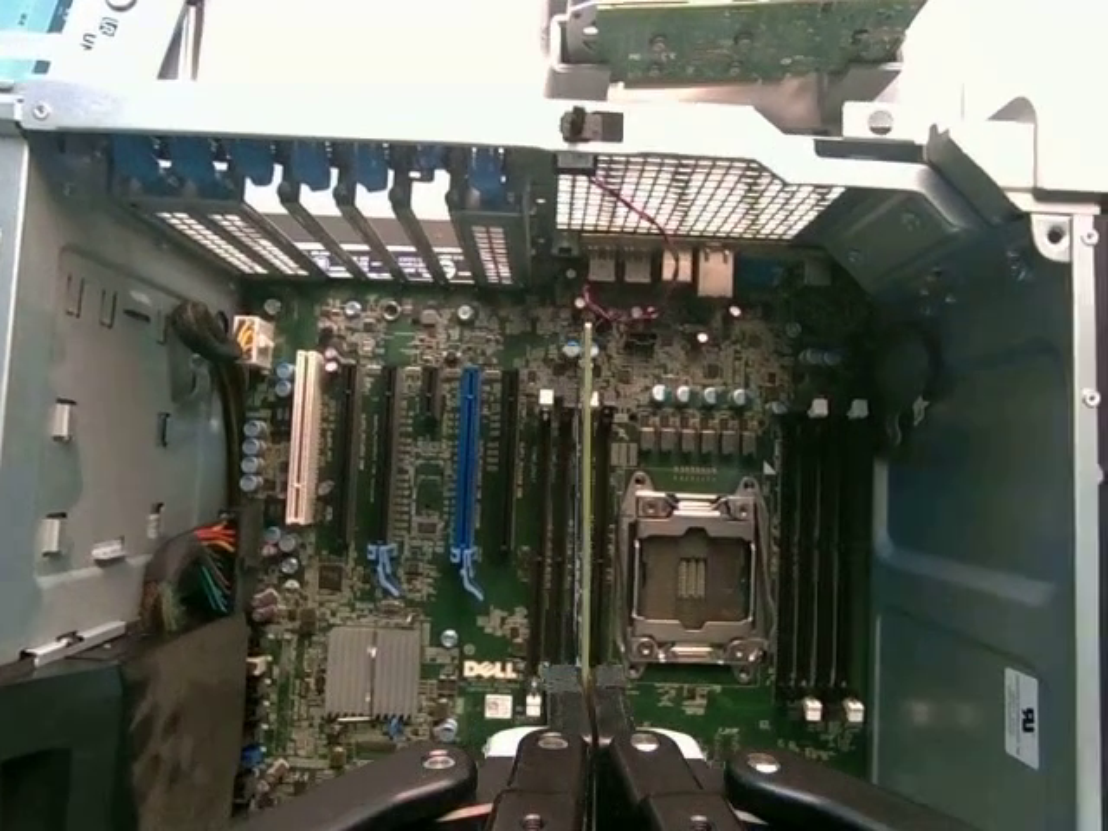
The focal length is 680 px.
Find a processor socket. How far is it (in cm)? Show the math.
Location: (689, 570)
Edge pixels: (693, 494), (693, 663)
Apparent span = 663 - 494 = 169 px
Actual span ≈ 8.5 cm
Distance = focal length · actual span / apparent span = 680 · 8.5 / 169 = 34.2 cm
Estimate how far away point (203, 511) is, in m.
0.325
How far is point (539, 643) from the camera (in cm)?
34.2
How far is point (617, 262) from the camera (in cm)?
34.7
